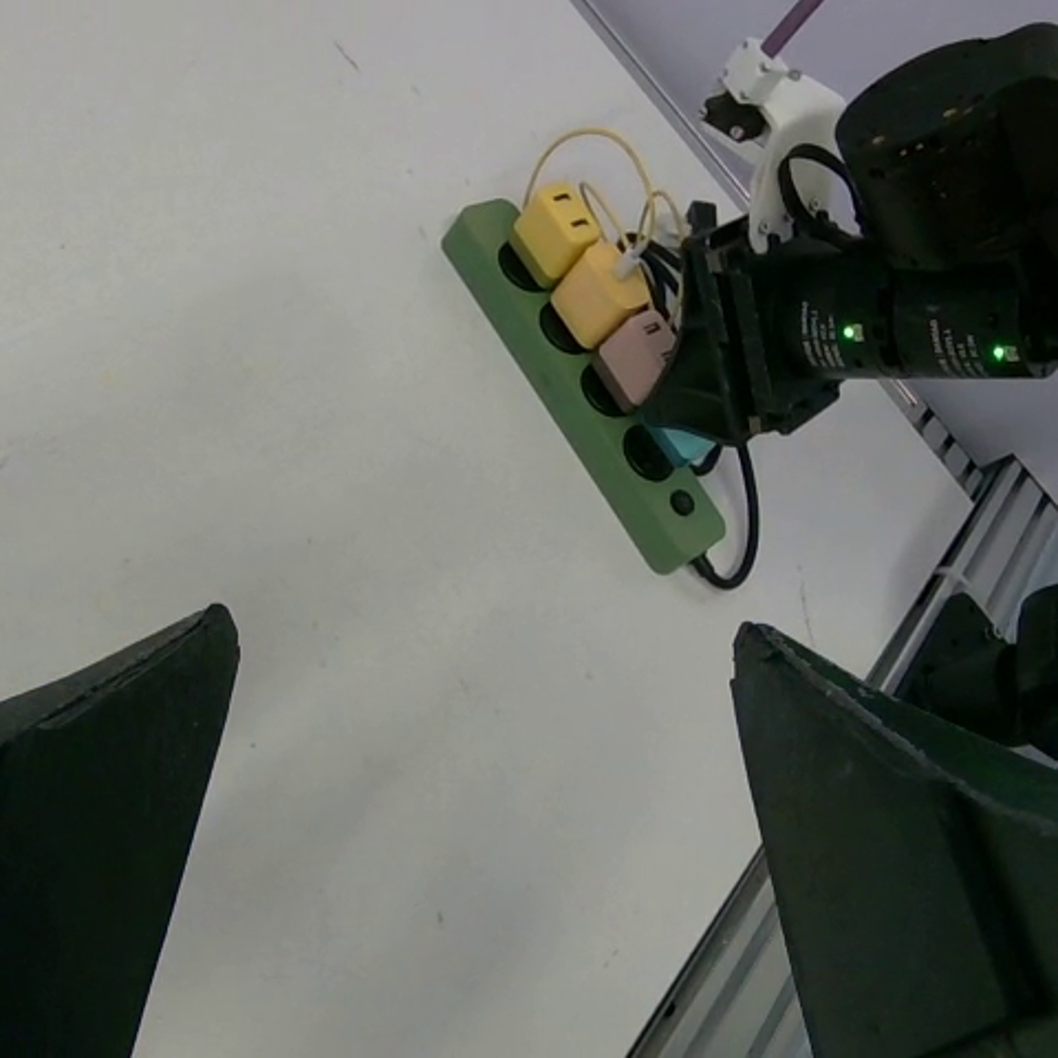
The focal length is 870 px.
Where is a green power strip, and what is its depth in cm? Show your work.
Pixel: (664, 508)
Edges: (467, 207), (695, 556)
Span in the image = sqrt((695 - 467)^2 + (556 - 207)^2) = 417 px
True span ≈ 24.6 cm
Distance = focal length * true span / span in the image = 870 * 24.6 / 417 = 51.3 cm
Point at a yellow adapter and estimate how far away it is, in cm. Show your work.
Pixel: (556, 225)
Edges: (523, 261), (584, 200)
Span in the image = sqrt((584 - 523)^2 + (261 - 200)^2) = 86 px
True span ≈ 4.8 cm
Distance = focal length * true span / span in the image = 870 * 4.8 / 86 = 48.6 cm
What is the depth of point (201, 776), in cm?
13.6
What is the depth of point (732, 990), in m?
0.44
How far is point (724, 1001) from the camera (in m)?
0.44
